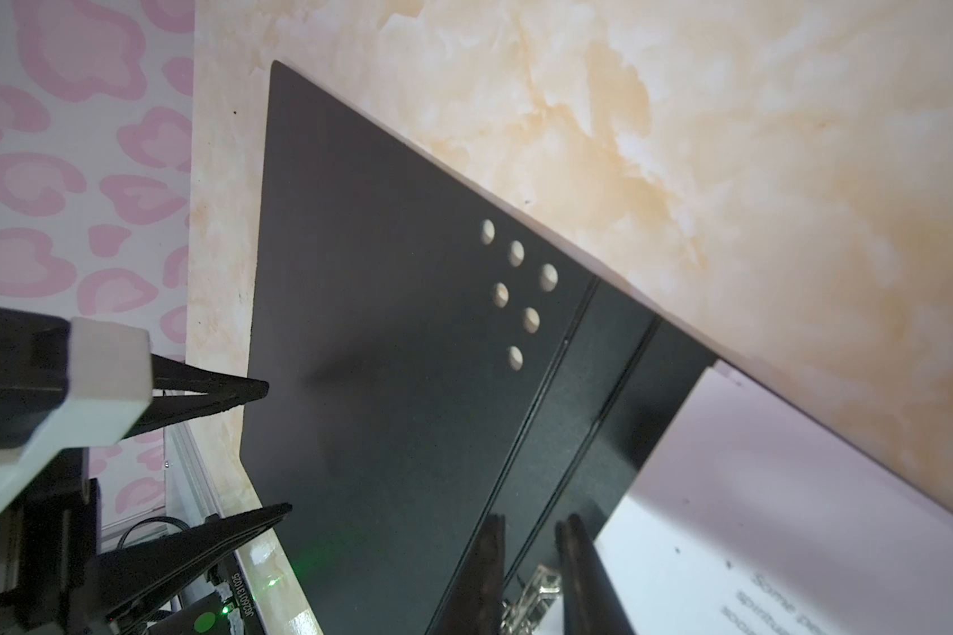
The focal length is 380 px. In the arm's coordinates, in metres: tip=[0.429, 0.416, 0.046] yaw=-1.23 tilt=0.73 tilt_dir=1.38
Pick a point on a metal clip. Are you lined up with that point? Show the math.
Metal clip: pixel (530, 588)
Going straight down, the gripper lands at: (583, 481)
Offset right in the picture: about -0.020 m
Offset up in the picture: about -0.046 m
Picture right, in the arm's axes = (cos(yaw), sin(yaw)) = (cos(-1.23), sin(-1.23)) = (0.334, -0.942)
Picture up, in the arm's axes = (-sin(yaw), cos(yaw)) = (0.942, 0.334)
Move = offset right * picture right + offset up * picture up = -0.020 * (0.334, -0.942) + (-0.046) * (0.942, 0.334) = (-0.050, 0.003) m
Target = tip + move = (0.429, 0.416) + (-0.050, 0.003) = (0.379, 0.419) m
Length of the move = sqrt((-0.050)^2 + 0.003^2) = 0.050 m
Lined up (within 0.02 m)? 0.050 >= 0.02, so no
